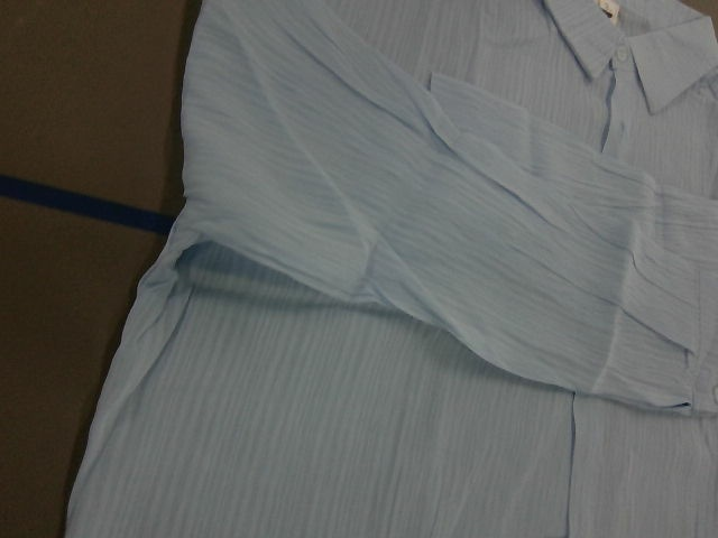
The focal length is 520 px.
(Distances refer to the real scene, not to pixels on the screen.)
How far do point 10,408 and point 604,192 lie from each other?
370mm

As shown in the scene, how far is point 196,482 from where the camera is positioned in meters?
0.236

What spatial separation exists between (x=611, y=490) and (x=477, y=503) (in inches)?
3.97

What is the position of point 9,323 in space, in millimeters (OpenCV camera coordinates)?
(-147, 22, 218)

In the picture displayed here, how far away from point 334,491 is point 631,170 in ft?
1.006

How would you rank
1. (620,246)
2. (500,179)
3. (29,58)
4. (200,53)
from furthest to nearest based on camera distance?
(620,246) > (500,179) > (200,53) > (29,58)

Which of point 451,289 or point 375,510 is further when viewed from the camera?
point 451,289

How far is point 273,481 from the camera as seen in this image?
0.249 meters

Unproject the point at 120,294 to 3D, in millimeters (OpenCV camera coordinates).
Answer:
(-109, 10, 237)

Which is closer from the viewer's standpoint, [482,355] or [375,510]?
[375,510]

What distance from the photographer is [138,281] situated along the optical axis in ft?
0.791

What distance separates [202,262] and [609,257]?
270mm

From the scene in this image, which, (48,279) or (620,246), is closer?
(48,279)

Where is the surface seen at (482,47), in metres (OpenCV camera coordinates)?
(0.082, -0.150, 0.349)

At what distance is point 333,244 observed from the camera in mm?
272

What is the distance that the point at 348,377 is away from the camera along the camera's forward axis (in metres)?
0.272

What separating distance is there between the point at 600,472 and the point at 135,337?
28.4 centimetres

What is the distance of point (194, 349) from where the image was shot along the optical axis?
24.5cm

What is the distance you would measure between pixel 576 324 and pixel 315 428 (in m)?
0.184

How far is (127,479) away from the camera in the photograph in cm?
22.4

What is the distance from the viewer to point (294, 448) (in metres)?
0.255

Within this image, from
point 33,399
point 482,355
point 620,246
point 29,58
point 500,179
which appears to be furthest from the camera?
point 620,246

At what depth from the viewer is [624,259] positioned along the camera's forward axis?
363 millimetres
